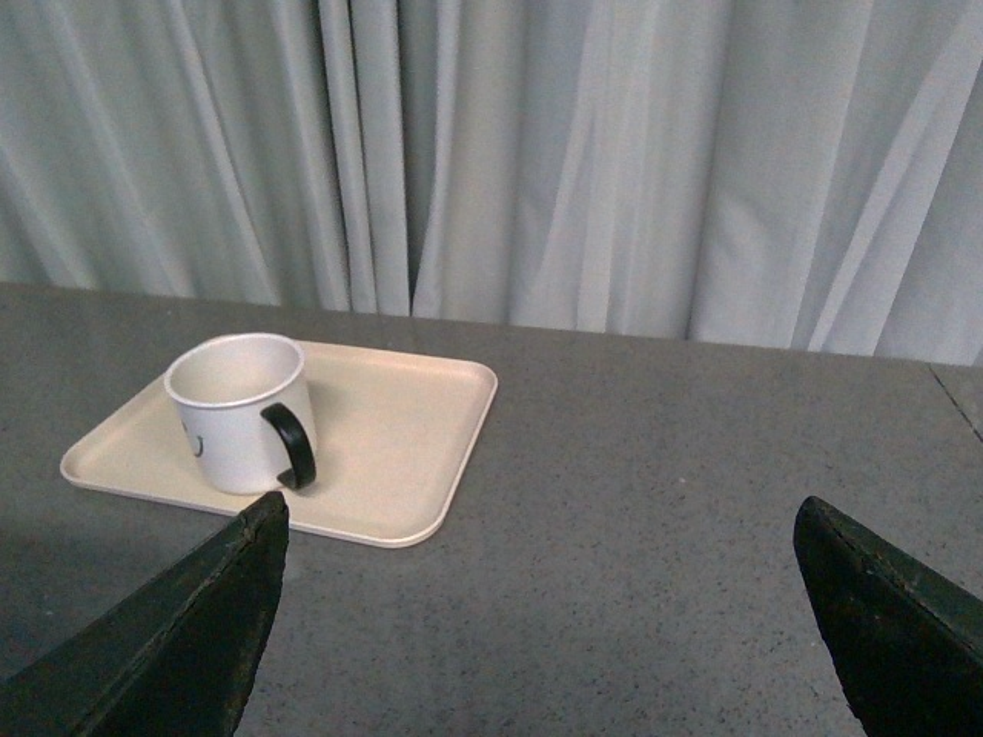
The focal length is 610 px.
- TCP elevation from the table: 238 mm
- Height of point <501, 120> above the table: 210 mm
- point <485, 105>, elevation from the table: 223 mm
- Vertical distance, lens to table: 310 mm
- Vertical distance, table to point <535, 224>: 119 mm
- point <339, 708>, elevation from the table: 0 mm
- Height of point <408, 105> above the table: 222 mm
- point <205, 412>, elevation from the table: 82 mm
